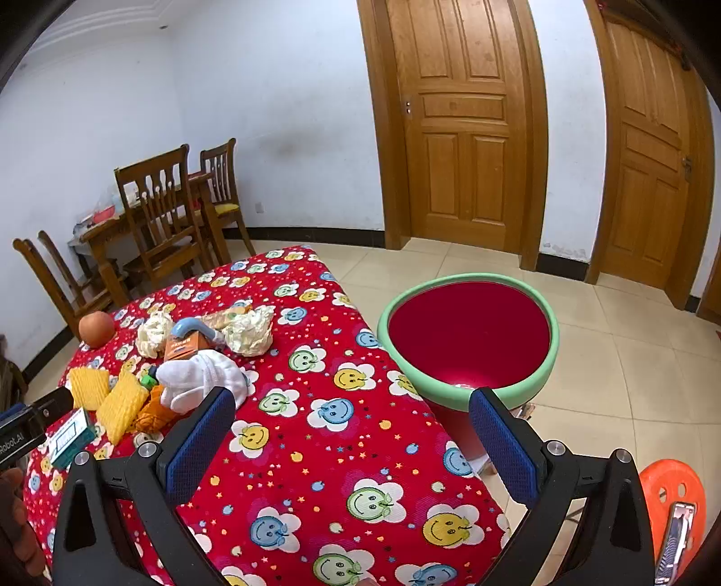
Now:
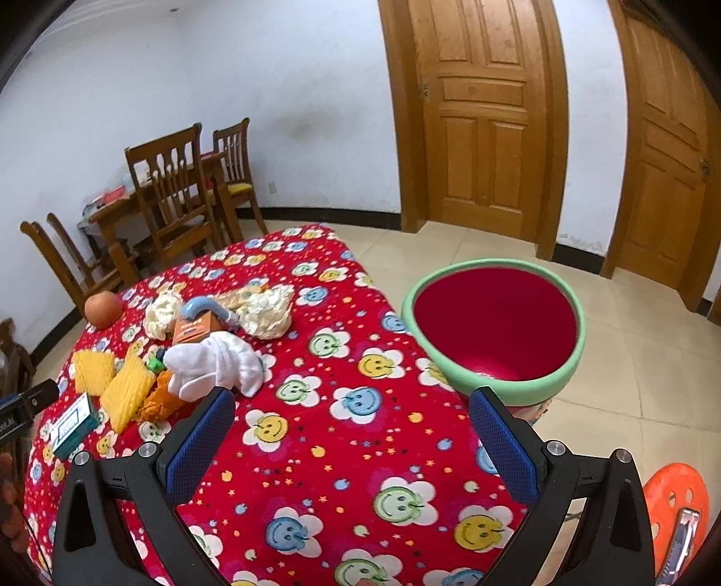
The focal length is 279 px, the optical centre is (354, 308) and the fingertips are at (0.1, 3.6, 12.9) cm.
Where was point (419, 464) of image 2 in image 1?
[389, 467]
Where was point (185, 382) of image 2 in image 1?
[176, 395]
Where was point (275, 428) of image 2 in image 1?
[257, 436]
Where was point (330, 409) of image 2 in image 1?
[307, 418]
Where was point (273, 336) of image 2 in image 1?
[256, 354]
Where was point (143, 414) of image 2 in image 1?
[137, 425]
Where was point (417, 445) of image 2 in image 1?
[387, 449]
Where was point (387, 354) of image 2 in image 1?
[360, 368]
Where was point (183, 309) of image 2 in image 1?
[173, 329]
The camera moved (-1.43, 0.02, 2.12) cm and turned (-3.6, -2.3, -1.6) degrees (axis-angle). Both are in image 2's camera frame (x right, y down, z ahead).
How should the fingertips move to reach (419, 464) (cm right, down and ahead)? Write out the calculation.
In image 1: (389, 467)
Lens distortion: too large to triangulate
Depth by eye: about 16.0 cm
Right of the camera: about 4.3 cm
Down from the camera: about 10.3 cm
From the fingertips = (right, down, depth) - fingertips = (4.3, 10.3, 16.0) - (0.1, 3.6, 12.9) = (4.2, 6.7, 3.1) cm
Would the fingertips close on that exact spot? no
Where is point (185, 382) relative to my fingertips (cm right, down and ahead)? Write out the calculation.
In image 1: (176, 395)
Lens distortion: too large to triangulate
Depth by eye: about 17.5 cm
Right of the camera: about -12.6 cm
Down from the camera: about 5.5 cm
From the fingertips = (right, down, depth) - fingertips = (-12.6, 5.5, 17.5) - (0.1, 3.6, 12.9) = (-12.7, 1.9, 4.6) cm
Would the fingertips close on that exact spot? no
